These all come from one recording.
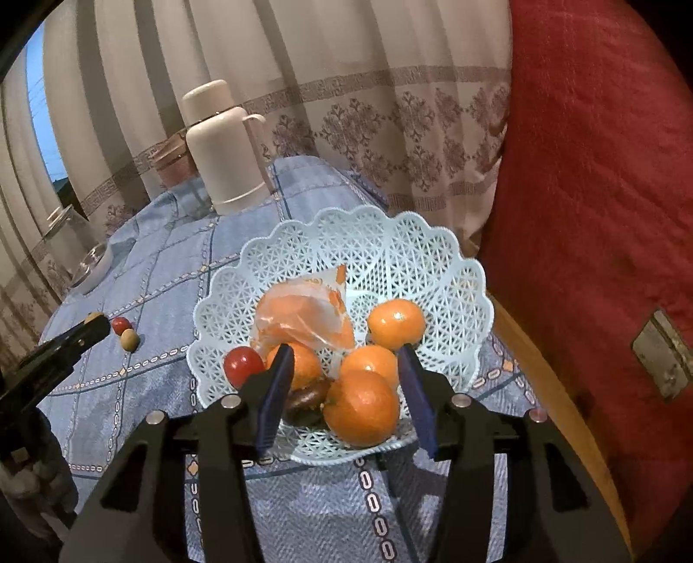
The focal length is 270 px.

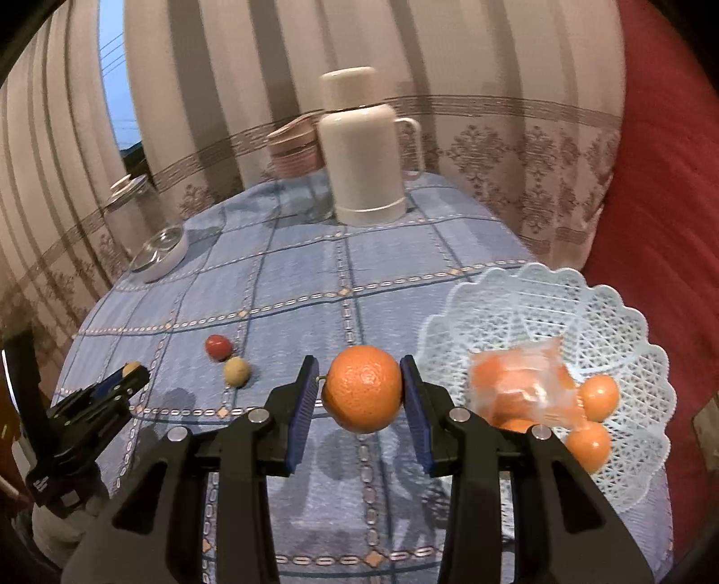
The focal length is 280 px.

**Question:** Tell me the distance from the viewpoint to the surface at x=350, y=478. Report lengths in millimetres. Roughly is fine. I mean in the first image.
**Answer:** 129

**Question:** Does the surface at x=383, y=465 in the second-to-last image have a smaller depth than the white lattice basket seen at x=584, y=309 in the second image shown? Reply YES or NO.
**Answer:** YES

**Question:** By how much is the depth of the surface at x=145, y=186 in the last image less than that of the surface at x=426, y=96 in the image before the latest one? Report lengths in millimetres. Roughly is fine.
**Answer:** 185

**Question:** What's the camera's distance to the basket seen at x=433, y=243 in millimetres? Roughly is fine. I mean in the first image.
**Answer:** 209

